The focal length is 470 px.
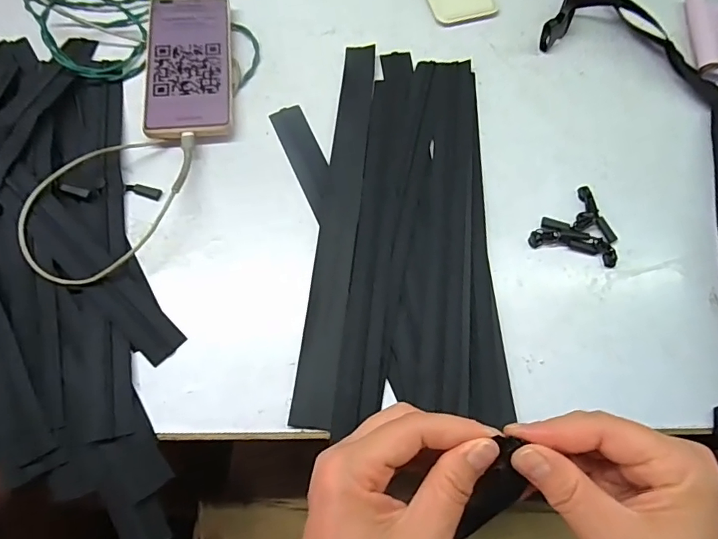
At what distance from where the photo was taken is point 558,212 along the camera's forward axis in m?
0.399

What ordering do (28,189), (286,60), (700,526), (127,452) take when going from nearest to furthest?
(700,526), (127,452), (28,189), (286,60)

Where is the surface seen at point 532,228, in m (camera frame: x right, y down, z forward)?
(0.149, -0.035, 0.394)

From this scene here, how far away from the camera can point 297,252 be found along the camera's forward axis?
1.269 feet

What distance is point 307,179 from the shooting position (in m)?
0.415

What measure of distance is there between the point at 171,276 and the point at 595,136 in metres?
0.398

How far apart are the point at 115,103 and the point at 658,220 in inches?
19.82

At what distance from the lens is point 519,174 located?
1.370 feet

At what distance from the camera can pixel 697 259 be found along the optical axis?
38.4 centimetres

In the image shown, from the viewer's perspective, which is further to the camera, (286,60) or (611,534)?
(286,60)

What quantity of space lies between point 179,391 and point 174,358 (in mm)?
25

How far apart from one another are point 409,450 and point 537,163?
1.010 feet

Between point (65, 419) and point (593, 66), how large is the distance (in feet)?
1.792

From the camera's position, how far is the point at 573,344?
36.1 centimetres

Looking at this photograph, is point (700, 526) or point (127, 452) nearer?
point (700, 526)

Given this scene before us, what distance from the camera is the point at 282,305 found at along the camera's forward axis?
373 millimetres

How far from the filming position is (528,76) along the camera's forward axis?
45.3cm

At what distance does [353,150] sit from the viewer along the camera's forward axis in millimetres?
422

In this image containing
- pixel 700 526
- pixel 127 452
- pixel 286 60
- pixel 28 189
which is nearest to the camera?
pixel 700 526

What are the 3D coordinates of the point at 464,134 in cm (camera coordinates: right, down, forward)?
(9.7, -12.3, 42.3)

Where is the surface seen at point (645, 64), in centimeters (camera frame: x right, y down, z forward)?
(28.6, -20.4, 45.4)

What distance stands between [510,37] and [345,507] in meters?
0.461

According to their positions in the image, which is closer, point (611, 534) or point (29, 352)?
point (611, 534)
